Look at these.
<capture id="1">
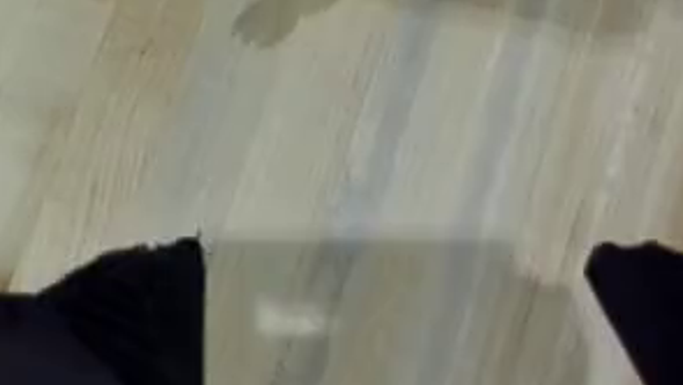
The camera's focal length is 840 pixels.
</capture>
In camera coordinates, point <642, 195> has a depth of 425 mm.
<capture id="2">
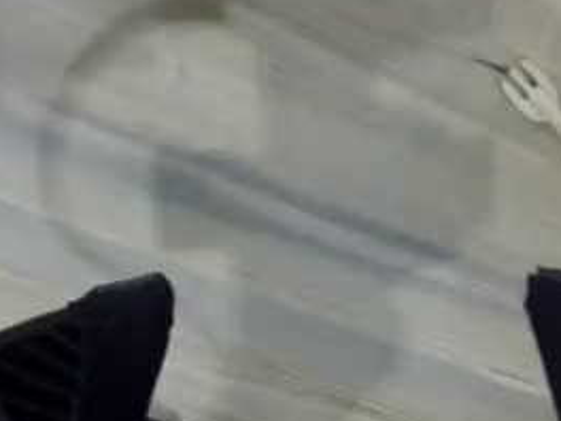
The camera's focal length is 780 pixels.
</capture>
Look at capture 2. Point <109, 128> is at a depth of 421 mm.
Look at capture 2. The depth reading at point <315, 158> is 442 mm.
